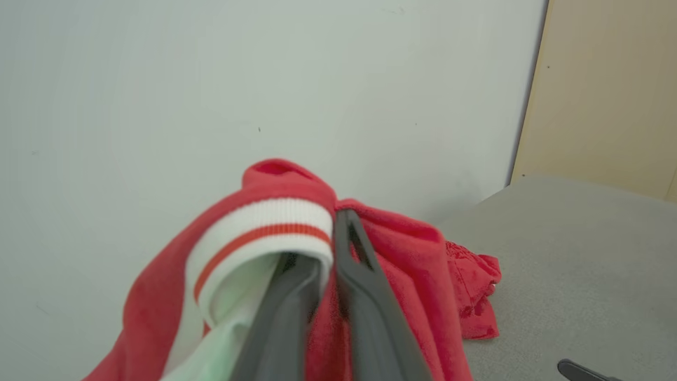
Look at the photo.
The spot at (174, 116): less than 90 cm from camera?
Yes
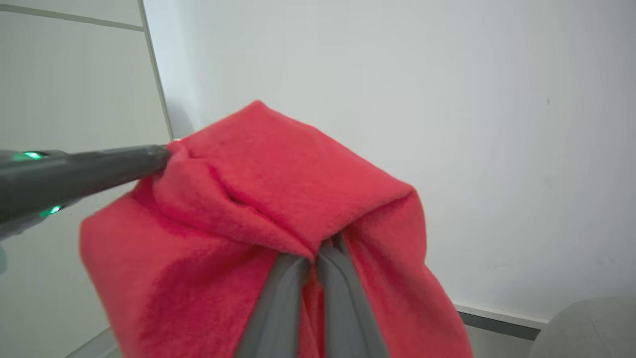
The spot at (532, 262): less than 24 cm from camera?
No
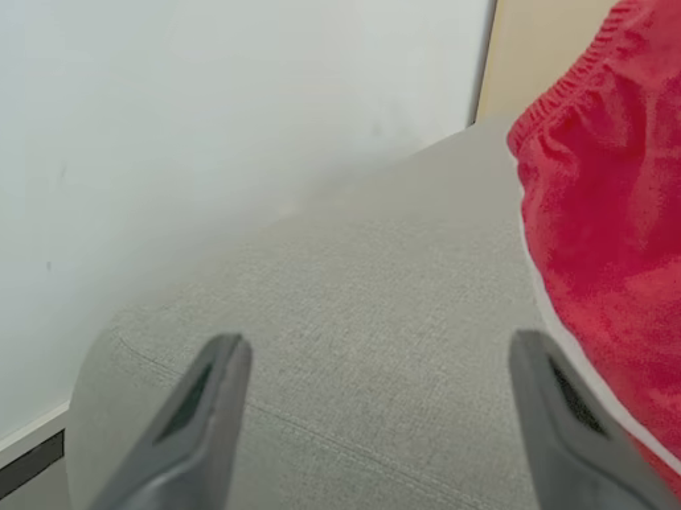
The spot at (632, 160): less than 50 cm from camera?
Yes
